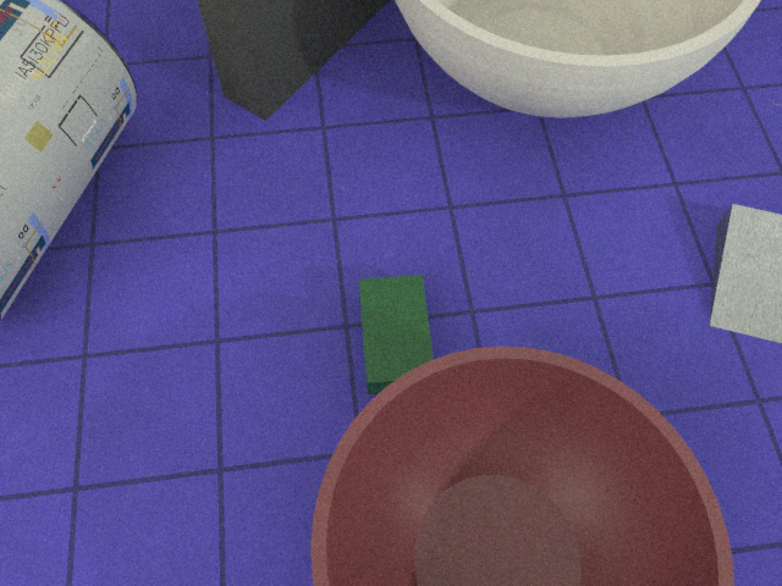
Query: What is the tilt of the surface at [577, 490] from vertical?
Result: 47°.
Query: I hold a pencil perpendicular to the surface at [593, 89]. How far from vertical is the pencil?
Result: 77°.
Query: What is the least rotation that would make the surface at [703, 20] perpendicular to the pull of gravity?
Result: 60°.
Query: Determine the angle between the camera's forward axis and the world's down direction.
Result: 27°.
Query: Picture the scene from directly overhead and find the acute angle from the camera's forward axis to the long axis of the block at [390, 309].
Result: 7°.
